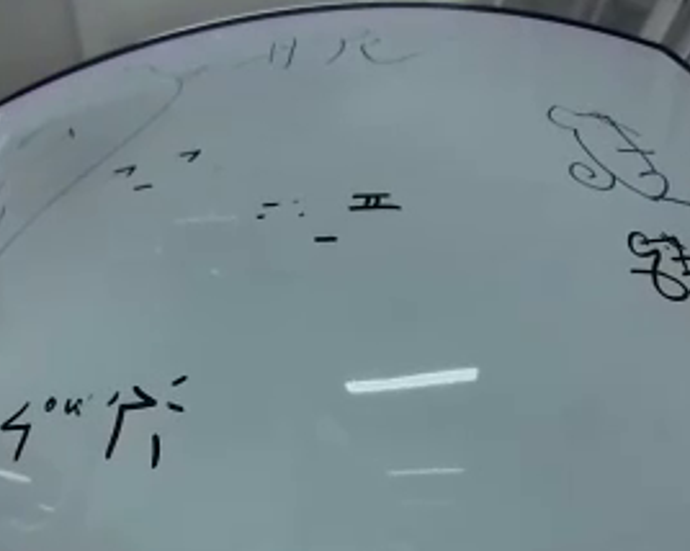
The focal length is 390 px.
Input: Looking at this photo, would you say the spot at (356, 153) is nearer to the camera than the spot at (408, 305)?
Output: nope
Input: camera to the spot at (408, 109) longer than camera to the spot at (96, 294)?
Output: yep
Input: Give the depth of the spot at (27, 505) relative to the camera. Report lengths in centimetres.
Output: 9.8
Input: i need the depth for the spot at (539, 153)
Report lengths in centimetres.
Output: 23.7
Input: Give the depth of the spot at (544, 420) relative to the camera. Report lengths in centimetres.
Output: 12.4
